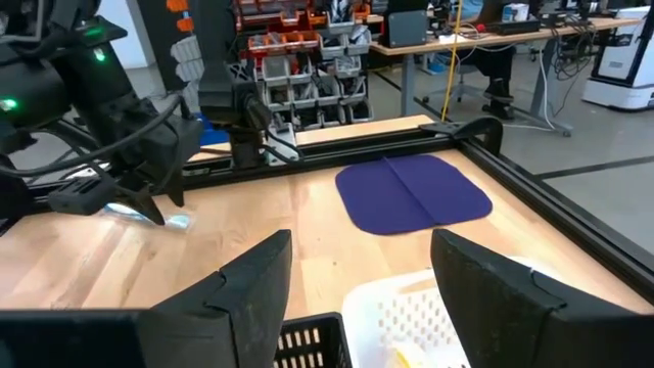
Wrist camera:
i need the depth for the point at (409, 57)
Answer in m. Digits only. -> 2.314
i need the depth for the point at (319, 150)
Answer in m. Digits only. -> 0.589
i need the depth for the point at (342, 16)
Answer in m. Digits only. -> 1.900
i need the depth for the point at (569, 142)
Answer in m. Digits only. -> 2.390
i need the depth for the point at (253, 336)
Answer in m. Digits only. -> 0.069
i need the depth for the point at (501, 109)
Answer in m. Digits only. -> 2.864
